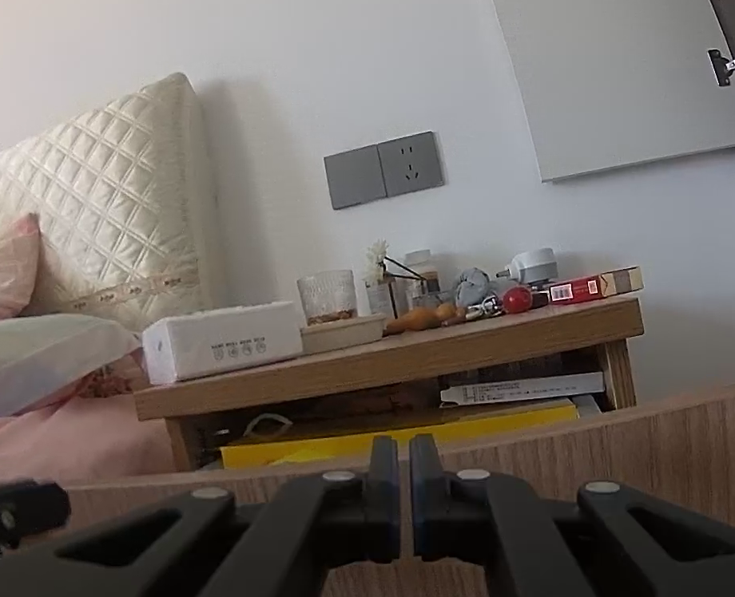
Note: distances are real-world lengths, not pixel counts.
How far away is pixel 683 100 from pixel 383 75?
0.465 metres

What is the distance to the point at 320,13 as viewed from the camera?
913 millimetres

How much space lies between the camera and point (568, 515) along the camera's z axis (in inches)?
3.25

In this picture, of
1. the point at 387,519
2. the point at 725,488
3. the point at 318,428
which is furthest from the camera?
the point at 318,428

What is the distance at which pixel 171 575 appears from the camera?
0.068 m

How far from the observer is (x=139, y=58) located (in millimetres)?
992

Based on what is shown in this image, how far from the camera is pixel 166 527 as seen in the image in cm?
8.4

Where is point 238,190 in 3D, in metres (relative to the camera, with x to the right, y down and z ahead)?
(-0.211, -0.176, 0.944)

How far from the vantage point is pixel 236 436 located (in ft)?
1.688

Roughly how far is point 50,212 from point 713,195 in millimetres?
1043

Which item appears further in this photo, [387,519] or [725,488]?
[725,488]

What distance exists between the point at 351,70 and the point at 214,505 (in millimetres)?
906

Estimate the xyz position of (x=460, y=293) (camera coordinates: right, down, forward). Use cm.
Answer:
(12.2, -0.7, 77.8)

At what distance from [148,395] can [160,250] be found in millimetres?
409

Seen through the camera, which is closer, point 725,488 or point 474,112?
point 725,488

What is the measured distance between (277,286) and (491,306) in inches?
14.60

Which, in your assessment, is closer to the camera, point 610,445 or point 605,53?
point 610,445

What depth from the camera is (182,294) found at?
82.4cm

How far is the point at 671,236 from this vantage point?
0.790 m

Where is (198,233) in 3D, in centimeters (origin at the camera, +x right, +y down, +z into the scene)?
(-25.3, -9.8, 86.2)

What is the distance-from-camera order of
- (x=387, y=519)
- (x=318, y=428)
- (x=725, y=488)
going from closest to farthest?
1. (x=387, y=519)
2. (x=725, y=488)
3. (x=318, y=428)

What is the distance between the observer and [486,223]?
85.6 cm

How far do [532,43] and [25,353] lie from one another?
79.7 cm
